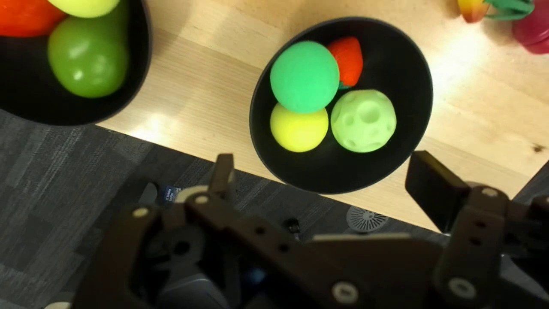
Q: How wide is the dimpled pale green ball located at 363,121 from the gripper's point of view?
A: 0.063 m
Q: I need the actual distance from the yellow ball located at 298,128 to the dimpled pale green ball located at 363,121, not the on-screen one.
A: 0.062 m
